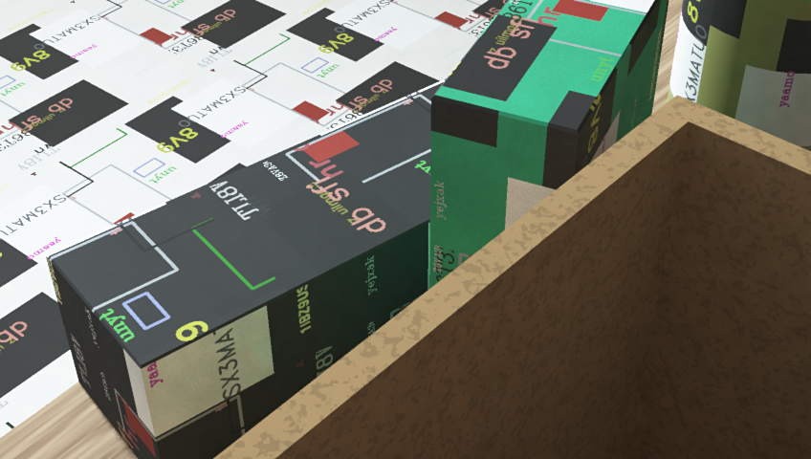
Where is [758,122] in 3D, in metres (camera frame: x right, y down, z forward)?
(0.131, -0.040, 0.448)

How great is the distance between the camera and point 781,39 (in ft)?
1.393

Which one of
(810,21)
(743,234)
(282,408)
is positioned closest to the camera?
(282,408)

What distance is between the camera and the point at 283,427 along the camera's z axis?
0.237 meters

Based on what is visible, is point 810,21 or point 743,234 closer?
point 743,234

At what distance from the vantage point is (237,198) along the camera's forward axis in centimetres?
45.7

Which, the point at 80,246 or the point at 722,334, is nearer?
the point at 722,334

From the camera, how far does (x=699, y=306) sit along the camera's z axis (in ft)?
1.139

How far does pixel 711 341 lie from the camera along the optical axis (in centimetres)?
35.1

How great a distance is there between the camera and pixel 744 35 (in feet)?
1.413

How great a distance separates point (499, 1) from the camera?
2273 mm

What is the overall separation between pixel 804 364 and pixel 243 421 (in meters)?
0.202

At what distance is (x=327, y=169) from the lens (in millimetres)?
470

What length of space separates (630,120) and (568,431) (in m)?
0.098

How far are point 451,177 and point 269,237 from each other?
0.121 meters

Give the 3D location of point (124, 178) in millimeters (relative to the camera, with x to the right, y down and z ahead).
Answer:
(-433, -79, 1862)

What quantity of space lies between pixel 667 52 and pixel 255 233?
12.33 inches

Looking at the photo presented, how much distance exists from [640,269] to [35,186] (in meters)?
1.638

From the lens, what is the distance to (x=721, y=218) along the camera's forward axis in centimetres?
32.5

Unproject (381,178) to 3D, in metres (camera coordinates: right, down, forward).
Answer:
(-0.009, -0.020, 0.466)

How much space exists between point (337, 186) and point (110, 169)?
1.484m

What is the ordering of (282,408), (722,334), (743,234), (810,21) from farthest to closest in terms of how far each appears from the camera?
1. (810,21)
2. (722,334)
3. (743,234)
4. (282,408)
